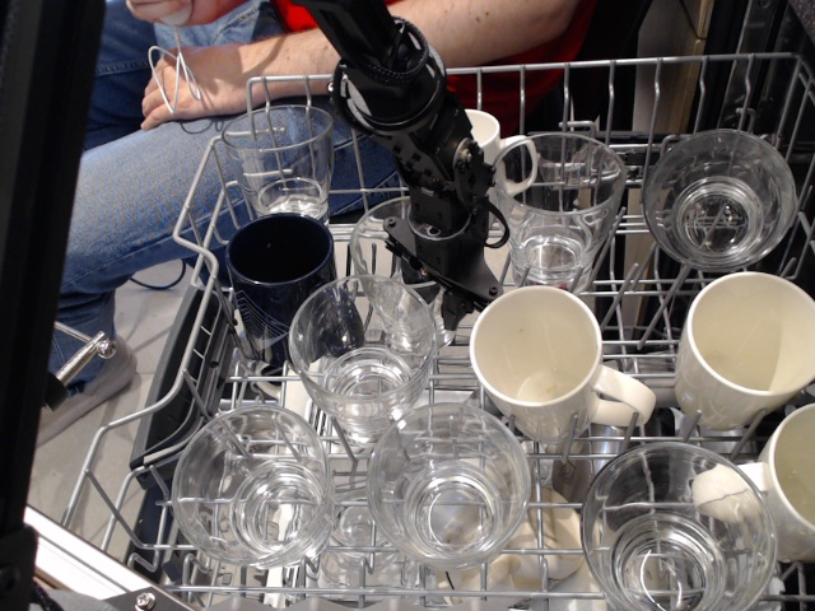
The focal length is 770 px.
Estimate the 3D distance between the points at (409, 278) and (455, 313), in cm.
4.7
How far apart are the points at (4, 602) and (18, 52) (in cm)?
15.3
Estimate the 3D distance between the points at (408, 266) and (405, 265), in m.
0.003
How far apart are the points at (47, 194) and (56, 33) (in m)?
0.040
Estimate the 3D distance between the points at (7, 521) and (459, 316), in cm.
38.7
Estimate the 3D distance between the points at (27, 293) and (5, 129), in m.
0.042
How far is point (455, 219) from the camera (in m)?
0.503
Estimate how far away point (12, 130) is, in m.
0.188
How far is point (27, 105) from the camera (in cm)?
18.6
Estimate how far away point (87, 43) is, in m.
0.197
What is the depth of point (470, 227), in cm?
52.9
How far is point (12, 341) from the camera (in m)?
0.203
